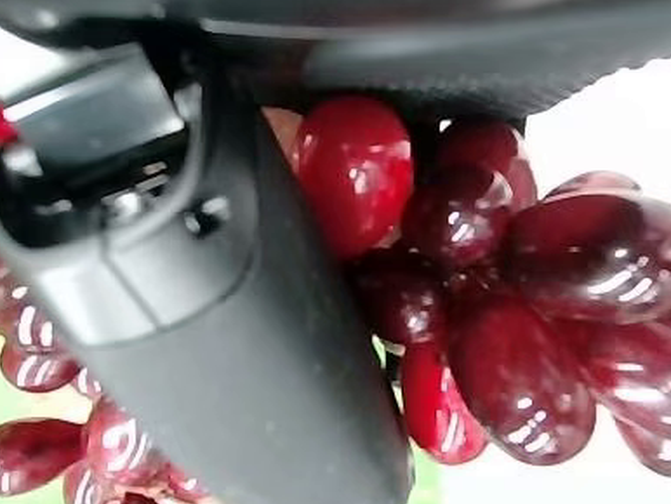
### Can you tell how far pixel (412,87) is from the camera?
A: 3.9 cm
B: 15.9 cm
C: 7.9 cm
C

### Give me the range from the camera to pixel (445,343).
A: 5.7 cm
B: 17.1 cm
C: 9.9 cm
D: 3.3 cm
C

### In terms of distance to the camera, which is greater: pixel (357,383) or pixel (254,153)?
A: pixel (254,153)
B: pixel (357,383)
B

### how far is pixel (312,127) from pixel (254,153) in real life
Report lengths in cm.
2.6 cm

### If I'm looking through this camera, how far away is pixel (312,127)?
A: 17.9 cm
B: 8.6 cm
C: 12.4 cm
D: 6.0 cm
B

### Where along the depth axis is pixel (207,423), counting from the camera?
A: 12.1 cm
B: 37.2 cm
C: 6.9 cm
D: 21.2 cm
C

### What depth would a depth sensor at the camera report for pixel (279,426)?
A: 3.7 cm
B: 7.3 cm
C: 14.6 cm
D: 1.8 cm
B

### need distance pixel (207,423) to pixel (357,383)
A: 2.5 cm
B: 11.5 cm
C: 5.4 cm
A

